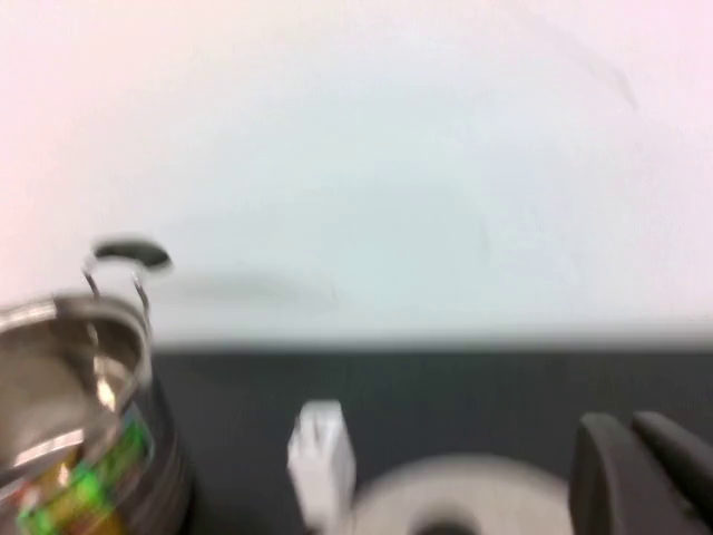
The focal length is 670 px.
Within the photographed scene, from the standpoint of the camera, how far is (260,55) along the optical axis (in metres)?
0.530

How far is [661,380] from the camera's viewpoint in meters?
0.525

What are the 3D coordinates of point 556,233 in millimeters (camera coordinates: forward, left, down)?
(545, -162, -39)

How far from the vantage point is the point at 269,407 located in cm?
58.4

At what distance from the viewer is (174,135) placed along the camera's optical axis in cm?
59.0

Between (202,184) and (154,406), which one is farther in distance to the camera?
(202,184)

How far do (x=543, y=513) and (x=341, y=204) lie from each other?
0.292 metres

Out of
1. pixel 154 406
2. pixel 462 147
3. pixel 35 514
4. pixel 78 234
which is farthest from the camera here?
pixel 78 234

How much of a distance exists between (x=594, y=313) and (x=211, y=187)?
1.153 ft

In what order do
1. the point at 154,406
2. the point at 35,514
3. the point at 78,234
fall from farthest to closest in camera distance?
1. the point at 78,234
2. the point at 154,406
3. the point at 35,514

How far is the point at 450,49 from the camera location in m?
0.490

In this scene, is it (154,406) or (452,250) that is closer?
(154,406)

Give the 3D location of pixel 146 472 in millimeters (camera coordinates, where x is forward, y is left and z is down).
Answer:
(425, 130, 119)

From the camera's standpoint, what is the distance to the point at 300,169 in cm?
57.5

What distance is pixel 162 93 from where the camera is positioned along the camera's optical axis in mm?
571

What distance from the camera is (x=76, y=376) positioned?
545 mm

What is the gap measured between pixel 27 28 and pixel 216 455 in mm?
390

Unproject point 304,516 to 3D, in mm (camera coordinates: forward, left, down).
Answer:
(472, 35, 163)

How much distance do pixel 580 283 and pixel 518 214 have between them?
81mm

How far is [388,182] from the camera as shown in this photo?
0.560m

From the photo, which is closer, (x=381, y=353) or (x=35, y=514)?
(x=35, y=514)

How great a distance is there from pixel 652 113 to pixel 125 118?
1.397 ft

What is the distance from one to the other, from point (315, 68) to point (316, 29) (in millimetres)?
29
